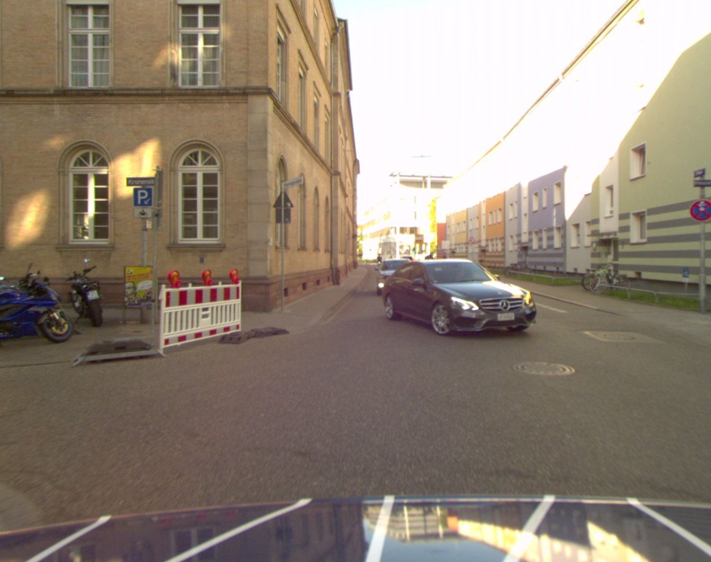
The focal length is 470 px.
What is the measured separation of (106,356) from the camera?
7.26m

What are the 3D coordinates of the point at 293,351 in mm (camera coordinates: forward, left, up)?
(8643, 1064, -1242)

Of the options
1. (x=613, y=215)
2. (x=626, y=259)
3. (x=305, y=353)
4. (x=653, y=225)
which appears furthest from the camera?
(x=613, y=215)

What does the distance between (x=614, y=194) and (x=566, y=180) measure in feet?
19.5

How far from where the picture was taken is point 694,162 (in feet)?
49.1

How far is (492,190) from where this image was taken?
4756cm

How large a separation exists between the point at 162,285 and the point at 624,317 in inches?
500

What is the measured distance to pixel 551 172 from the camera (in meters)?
29.4

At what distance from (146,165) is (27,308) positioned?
19.3 ft

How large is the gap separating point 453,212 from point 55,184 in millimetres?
58115

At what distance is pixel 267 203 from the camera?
500 inches

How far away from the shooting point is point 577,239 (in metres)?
26.0

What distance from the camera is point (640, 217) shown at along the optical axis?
19.2 meters

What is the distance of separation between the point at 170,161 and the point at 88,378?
756 cm

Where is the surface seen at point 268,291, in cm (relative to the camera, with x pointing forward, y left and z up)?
(1272, 223, -24)

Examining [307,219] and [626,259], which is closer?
[307,219]

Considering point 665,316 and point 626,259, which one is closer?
point 665,316

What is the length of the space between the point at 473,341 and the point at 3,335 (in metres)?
7.87

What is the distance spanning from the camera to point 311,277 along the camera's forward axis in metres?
19.0

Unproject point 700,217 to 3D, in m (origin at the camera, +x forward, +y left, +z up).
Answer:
(12.02, -9.35, 1.72)

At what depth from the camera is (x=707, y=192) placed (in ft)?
47.0

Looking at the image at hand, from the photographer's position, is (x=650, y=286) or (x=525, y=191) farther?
(x=525, y=191)

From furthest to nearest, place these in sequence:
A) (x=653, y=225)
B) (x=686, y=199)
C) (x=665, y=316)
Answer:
(x=653, y=225), (x=686, y=199), (x=665, y=316)
